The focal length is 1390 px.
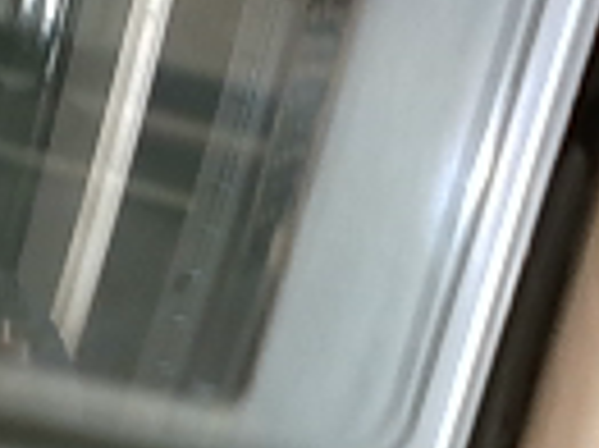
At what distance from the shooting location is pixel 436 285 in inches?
5.70

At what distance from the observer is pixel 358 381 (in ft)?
0.478

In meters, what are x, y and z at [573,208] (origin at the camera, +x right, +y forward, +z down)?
(0.034, 0.177, -0.002)

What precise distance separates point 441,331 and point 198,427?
1.06 inches

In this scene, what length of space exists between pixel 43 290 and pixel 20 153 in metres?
0.015

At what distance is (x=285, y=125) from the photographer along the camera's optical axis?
142 mm

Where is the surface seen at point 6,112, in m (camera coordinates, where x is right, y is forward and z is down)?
(-0.031, 0.147, -0.012)

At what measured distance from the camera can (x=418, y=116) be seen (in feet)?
0.463

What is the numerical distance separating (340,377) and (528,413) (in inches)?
1.40

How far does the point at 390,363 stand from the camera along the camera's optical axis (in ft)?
0.478

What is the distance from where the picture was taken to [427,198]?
14.3 cm

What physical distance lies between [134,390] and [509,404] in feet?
0.178

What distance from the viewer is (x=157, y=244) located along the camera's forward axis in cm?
14.4

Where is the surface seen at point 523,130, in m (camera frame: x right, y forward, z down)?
(0.022, 0.144, -0.009)

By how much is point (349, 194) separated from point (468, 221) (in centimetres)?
1.2

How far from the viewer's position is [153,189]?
0.144 m

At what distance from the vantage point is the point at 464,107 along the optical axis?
0.464 ft
